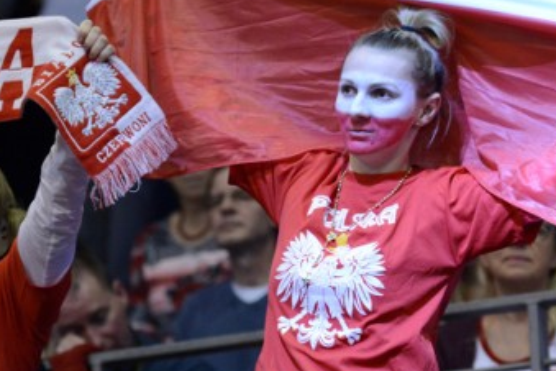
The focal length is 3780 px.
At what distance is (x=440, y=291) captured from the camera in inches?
320

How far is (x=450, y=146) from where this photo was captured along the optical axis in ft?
28.8

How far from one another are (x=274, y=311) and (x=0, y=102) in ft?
4.45

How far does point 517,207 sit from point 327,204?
1.45 ft

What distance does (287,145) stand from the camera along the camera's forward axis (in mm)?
8921

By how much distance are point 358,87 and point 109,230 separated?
222 inches

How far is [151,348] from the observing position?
35.9 feet

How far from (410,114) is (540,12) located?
48cm

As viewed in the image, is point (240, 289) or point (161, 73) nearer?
point (161, 73)

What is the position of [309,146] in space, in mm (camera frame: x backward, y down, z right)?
(-8908, -91, 73)

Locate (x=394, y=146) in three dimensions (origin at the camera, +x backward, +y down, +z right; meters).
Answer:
(-8.40, -0.09, 0.26)

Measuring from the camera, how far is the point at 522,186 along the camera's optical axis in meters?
8.31

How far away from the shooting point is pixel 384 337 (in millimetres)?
7959

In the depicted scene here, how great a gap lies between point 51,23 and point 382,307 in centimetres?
159

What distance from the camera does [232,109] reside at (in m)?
9.17

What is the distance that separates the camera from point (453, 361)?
10633 millimetres

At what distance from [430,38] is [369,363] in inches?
40.2

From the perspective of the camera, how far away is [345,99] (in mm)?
8360

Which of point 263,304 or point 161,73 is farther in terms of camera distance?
point 263,304

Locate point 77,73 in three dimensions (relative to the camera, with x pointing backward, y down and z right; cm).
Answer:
(-872, -26, -46)
